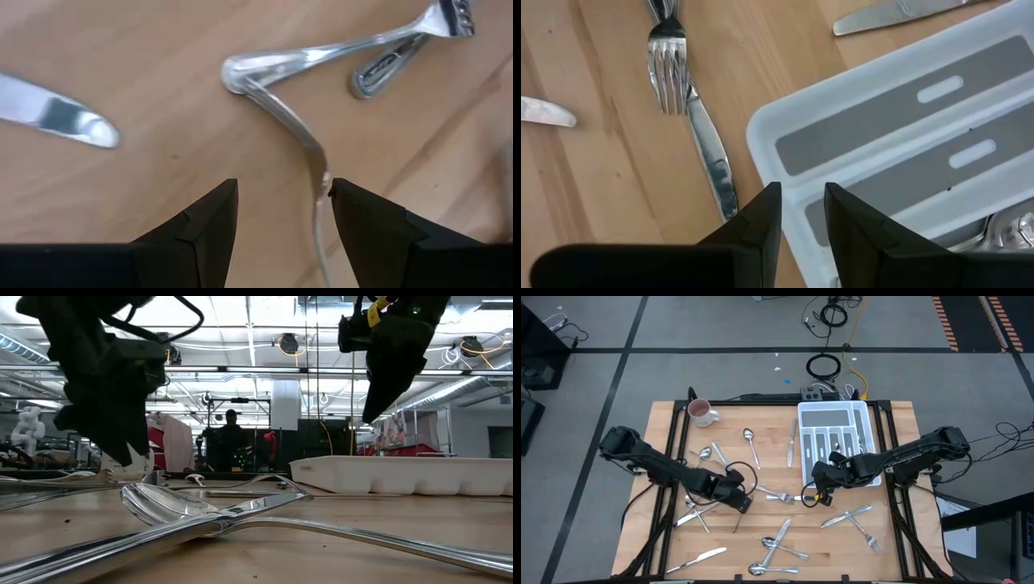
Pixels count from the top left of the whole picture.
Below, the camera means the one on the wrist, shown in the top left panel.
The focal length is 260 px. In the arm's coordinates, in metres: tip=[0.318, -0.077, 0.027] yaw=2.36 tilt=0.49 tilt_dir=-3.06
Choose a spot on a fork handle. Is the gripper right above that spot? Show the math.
Fork handle: at (277, 104)
Going straight down, the gripper lands at: (256, 182)
Error right in the image ~ 0.011 m
Error up in the image ~ 0.044 m
Image right, in the arm's axes = (cos(yaw), sin(yaw)) = (cos(2.36), sin(2.36)) = (-0.710, 0.704)
Image up, in the arm's axes = (-sin(yaw), cos(yaw)) = (-0.704, -0.710)
Move = error right * image right + error up * image up = 0.011 * (-0.710, 0.704) + 0.044 * (-0.704, -0.710) = (-0.039, -0.023) m
Target = tip + move = (0.318, -0.077) + (-0.039, -0.023) = (0.279, -0.100) m
Length of the move = sqrt((-0.039)**2 + (-0.023)**2) = 0.045 m
Lined up (within 0.02 m)? 0.045 >= 0.02, so no
